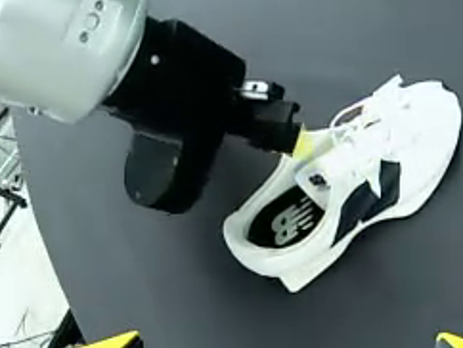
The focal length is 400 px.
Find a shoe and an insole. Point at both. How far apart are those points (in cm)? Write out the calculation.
Shoe: at (374, 165), depth ≈ 38.8 cm
Insole: at (289, 217), depth ≈ 42.3 cm
Difference across the image ≈ 9.8 cm
Depth difference = 42.3 - 38.8 = 3.5 cm
Distance = √(difference across the image² + depth difference²) = √(9.8² + 3.5²) = 10.4 cm
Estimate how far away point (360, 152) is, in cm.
38.9
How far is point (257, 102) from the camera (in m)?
0.262
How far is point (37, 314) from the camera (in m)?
1.571
